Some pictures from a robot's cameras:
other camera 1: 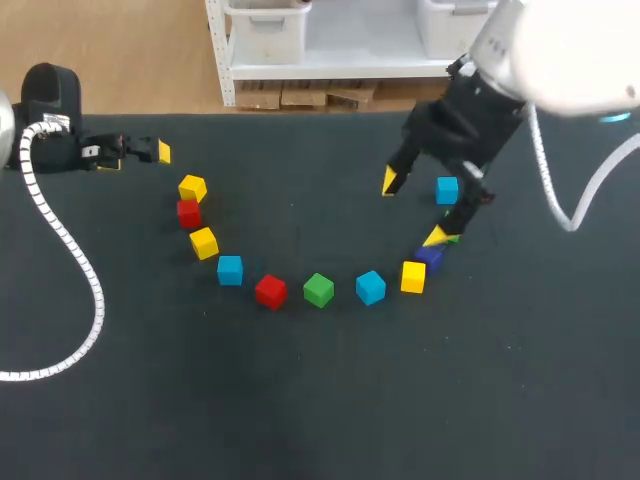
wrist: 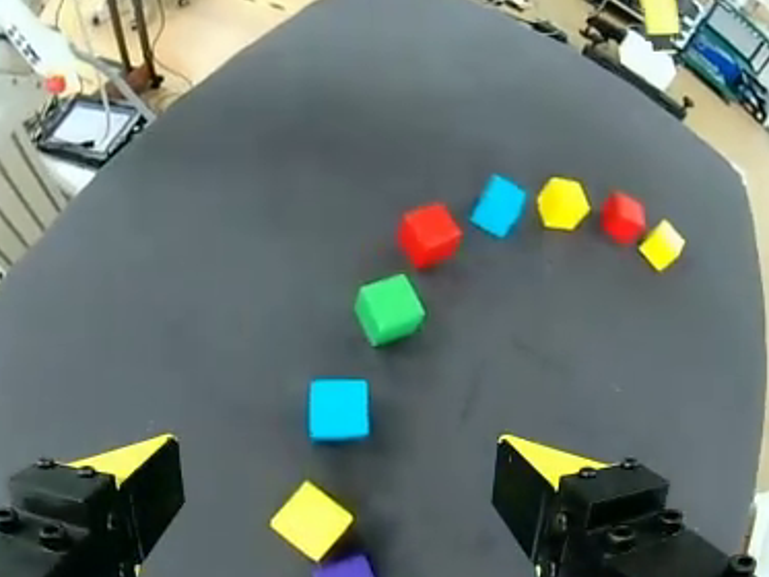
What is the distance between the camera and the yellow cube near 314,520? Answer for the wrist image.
Approx. 19.6 cm

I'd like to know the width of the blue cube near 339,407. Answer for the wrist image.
Approx. 3.3 cm

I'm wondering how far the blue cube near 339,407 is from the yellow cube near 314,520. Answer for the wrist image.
Approx. 6.2 cm

